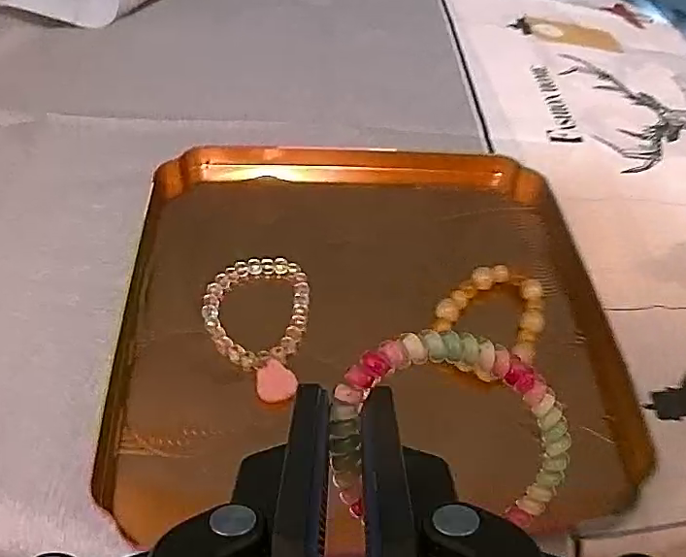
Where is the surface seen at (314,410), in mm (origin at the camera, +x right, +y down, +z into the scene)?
(-5, 25, 110)

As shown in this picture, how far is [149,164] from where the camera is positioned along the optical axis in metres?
0.387

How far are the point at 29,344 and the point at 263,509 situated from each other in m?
0.251

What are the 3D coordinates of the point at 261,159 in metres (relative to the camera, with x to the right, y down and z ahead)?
(-0.053, -0.077, 0.380)

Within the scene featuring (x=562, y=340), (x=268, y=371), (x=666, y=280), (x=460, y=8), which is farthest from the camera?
(x=460, y=8)

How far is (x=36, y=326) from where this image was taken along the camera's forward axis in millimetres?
293

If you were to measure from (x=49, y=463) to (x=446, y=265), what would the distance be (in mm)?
236

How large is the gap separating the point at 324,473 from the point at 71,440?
0.208m

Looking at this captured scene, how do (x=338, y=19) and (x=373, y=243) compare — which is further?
(x=338, y=19)

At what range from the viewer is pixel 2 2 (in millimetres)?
480

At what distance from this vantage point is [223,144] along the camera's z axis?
1.328ft

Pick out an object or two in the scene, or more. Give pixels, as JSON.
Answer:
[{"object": "pink-green bracelet", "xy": [506, 366]}]

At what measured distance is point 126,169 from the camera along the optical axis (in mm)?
382

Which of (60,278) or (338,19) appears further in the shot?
(338,19)

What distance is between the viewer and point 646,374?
293 millimetres

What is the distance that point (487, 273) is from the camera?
325 mm

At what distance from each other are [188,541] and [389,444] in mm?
38

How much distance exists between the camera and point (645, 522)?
23.6cm
